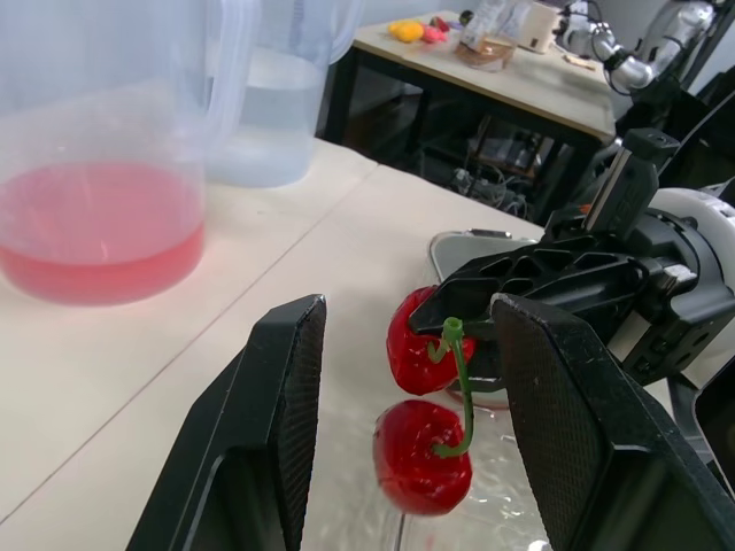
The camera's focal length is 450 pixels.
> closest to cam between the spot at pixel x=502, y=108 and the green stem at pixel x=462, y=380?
the green stem at pixel x=462, y=380
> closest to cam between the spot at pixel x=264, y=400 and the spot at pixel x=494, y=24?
the spot at pixel x=264, y=400
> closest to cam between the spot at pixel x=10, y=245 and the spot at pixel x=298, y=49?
the spot at pixel x=10, y=245
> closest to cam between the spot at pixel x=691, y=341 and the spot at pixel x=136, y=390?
the spot at pixel x=691, y=341
